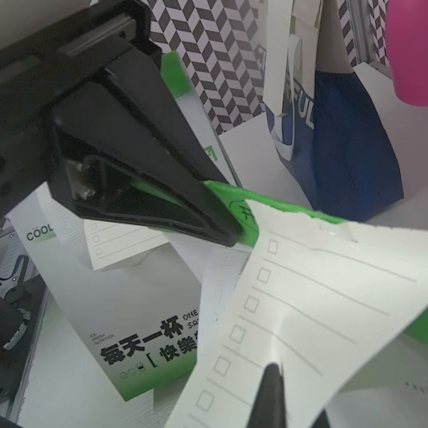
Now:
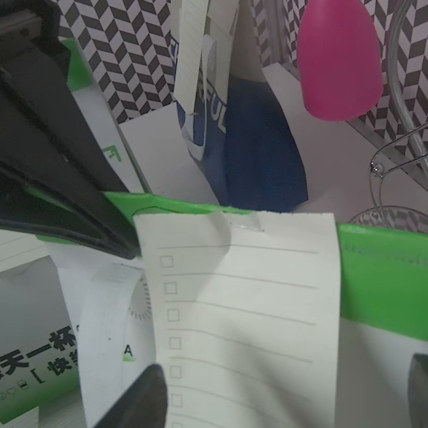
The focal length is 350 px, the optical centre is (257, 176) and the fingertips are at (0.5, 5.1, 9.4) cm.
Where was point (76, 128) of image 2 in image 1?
[175, 122]
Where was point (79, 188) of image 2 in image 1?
[181, 179]
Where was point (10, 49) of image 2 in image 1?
[113, 51]
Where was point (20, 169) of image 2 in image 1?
[130, 164]
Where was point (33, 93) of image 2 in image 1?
[135, 90]
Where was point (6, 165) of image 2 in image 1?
[118, 160]
